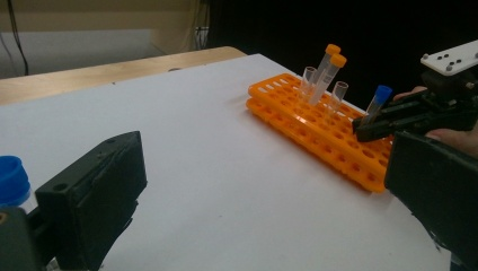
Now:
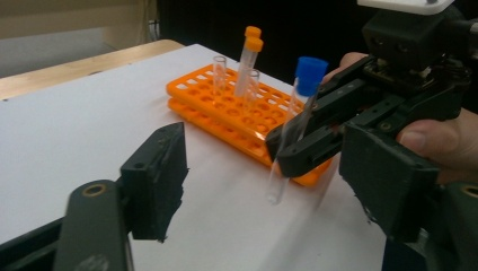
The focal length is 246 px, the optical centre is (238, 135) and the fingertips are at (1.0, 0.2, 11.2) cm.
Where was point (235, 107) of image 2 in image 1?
[312, 113]
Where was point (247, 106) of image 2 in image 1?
[321, 114]
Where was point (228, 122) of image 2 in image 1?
[305, 126]
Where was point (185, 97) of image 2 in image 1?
[265, 99]
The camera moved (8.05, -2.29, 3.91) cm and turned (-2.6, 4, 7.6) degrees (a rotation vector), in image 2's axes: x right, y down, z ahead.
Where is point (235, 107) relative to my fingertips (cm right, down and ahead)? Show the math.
Match in image 1: (312, 113)
Lens distortion: small
Corrected for the turn = (312, 113) rotated by (2.6, -4, -7.6) degrees = (290, 94)
Shift in x = 290 − 235 = 55 px
Pixels from centre = 290 − 238 = 52 px
Depth = (focal length × move right − pixels from centre × move ahead) ÷ shift = (246 × 8.05 − 52 × 3.91) ÷ 55 = (1980.3 − 203.32) ÷ 55 = 1776.98 ÷ 55 = 32.3 cm
Right of the camera = (x − centre x) × depth ÷ focal length = (235 − 238) × 32.3 ÷ 246 = -0.4 cm
Down from the camera = (y − centre y) × depth ÷ focal length = (107 − 135) × 32.3 ÷ 246 = -3.7 cm
Offset = (right, down, depth) − fingertips = (-0.4, -3.7, 32.3) − (1.0, 0.2, 11.2) = (-1.4, -3.9, 21.1) cm
If I closed now, would that point be between the fingertips? no
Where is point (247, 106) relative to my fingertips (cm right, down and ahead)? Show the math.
Match in image 1: (321, 114)
Lens distortion: small
Corrected for the turn = (321, 114) rotated by (2.6, -4, -7.6) degrees = (299, 94)
Shift in x = 299 − 247 = 52 px
Pixels from centre = 299 − 238 = 61 px
Depth = (focal length × move right − pixels from centre × move ahead) ÷ shift = (246 × 8.05 − 61 × 3.91) ÷ 52 = (1980.3 − 238.51) ÷ 52 = 1741.79 ÷ 52 = 33.5 cm
Right of the camera = (x − centre x) × depth ÷ focal length = (247 − 238) × 33.5 ÷ 246 = 1.2 cm
Down from the camera = (y − centre y) × depth ÷ focal length = (106 − 135) × 33.5 ÷ 246 = -3.9 cm
Offset = (right, down, depth) − fingertips = (1.2, -3.9, 33.5) − (1.0, 0.2, 11.2) = (0.2, -4.1, 22.3) cm
If I closed now, would that point be between the fingertips? no
